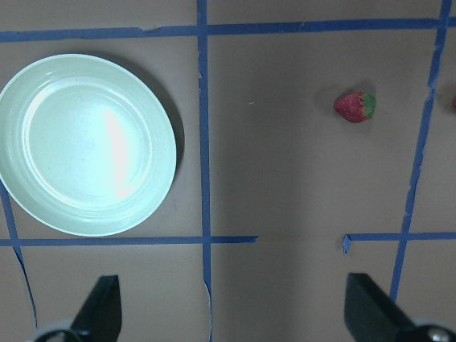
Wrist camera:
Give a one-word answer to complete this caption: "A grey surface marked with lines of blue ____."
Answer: Tape
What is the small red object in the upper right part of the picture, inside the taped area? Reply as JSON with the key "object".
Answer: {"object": "strawberry"}
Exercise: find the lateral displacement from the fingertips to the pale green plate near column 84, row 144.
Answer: Left: 15.2 centimetres.
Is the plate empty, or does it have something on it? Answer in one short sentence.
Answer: The plate is empty.
